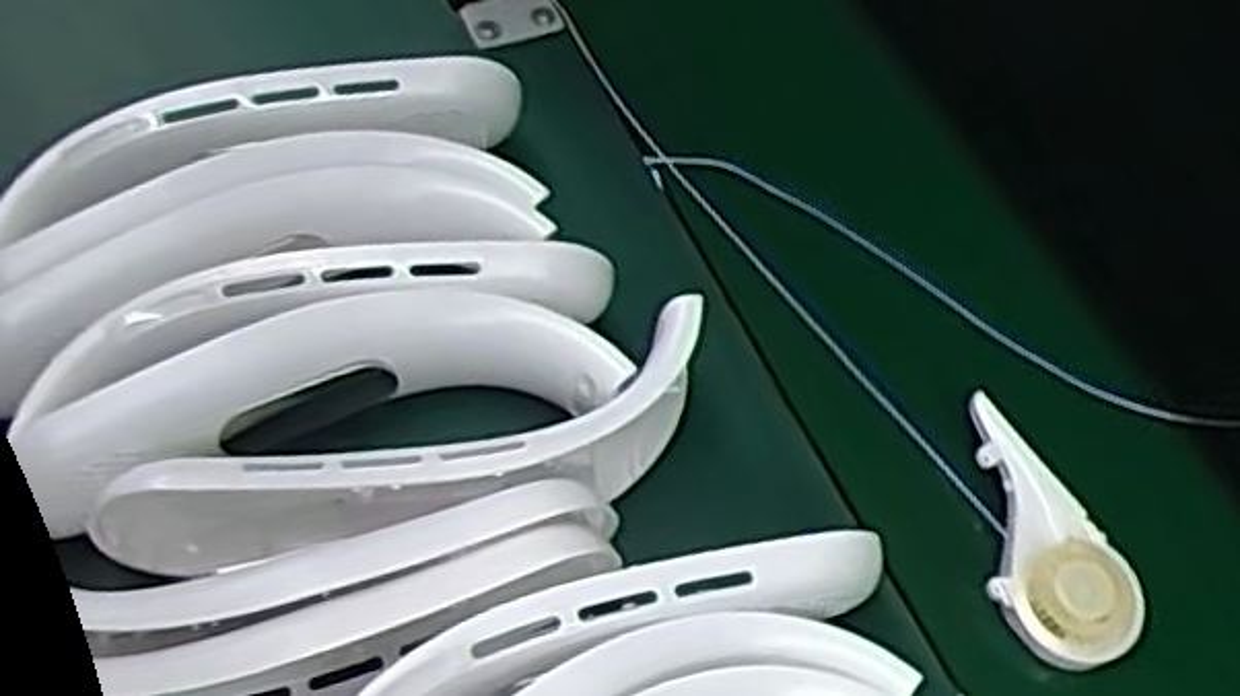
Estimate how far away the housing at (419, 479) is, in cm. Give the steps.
Edge pixels: (94, 542), (694, 348)
Real span ≈ 20.1 cm
Span in pixels = √((694 - 94)² + (542 - 348)²) = 631 px
Focal length ≈ 1290 px
Depth = focal length · real span / span in pixels = 1290 · 20.1 / 631 = 41.1 cm
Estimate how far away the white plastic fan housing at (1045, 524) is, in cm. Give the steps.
Edge pixels: (968, 408), (1143, 628)
Real span ≈ 9.5 cm
Span in pixels = √((1143 - 968)² + (628 - 408)²) = 281 px
Depth = focal length · real span / span in pixels = 1290 · 9.5 / 281 = 43.6 cm
